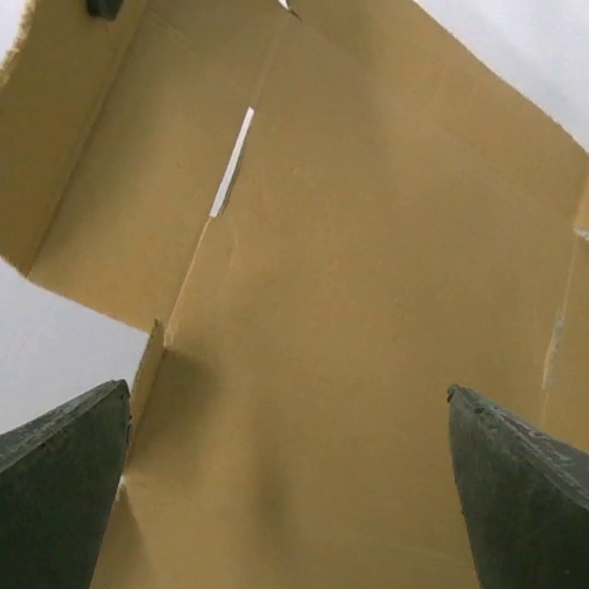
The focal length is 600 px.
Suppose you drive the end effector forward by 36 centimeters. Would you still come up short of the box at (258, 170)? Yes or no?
no
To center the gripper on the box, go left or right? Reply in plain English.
Left, as far as I can tell.
